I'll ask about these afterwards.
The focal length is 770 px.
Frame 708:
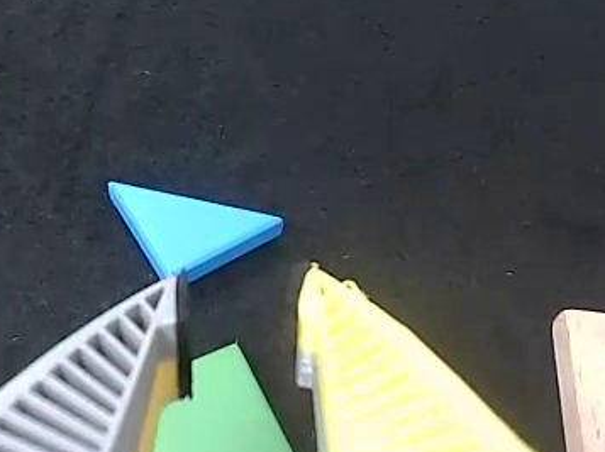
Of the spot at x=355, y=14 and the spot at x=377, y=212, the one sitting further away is the spot at x=355, y=14.
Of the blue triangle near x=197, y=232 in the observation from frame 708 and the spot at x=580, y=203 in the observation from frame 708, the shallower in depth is the blue triangle near x=197, y=232 in the observation from frame 708.
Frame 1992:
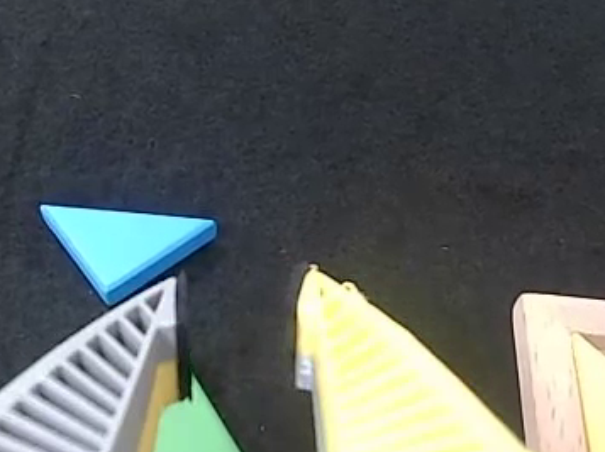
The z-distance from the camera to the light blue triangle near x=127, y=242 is 169 millimeters.
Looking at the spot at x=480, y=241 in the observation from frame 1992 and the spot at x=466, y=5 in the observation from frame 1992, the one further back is the spot at x=466, y=5 in the observation from frame 1992.
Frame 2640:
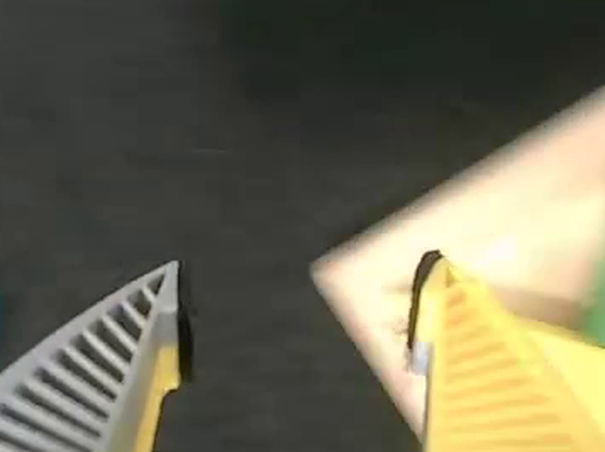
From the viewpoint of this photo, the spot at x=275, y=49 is 150 millimeters away.
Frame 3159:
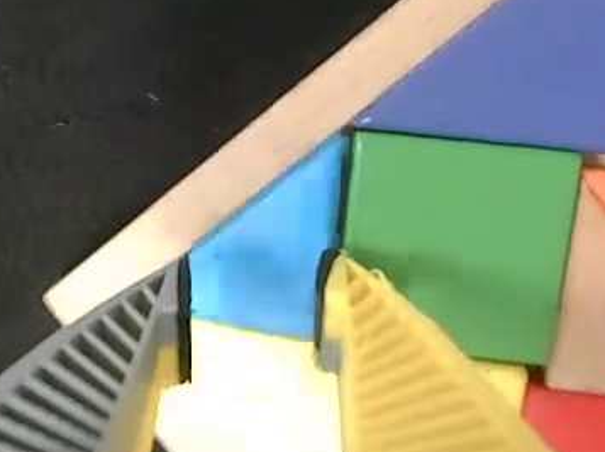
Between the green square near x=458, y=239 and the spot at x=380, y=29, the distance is 37 millimeters.
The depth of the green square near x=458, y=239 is 130 millimeters.
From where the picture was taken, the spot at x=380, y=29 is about 127 millimeters away.
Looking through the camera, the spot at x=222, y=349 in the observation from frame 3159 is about 137 millimeters away.
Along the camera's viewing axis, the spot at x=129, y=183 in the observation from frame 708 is 183 millimeters out.
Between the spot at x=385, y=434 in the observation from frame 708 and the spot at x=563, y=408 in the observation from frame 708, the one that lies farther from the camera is the spot at x=563, y=408 in the observation from frame 708.
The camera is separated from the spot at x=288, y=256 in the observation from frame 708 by 177 millimeters.
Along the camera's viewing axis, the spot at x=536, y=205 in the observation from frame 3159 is 128 millimeters out.
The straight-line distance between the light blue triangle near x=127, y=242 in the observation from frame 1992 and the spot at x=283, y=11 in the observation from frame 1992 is 92 millimeters.
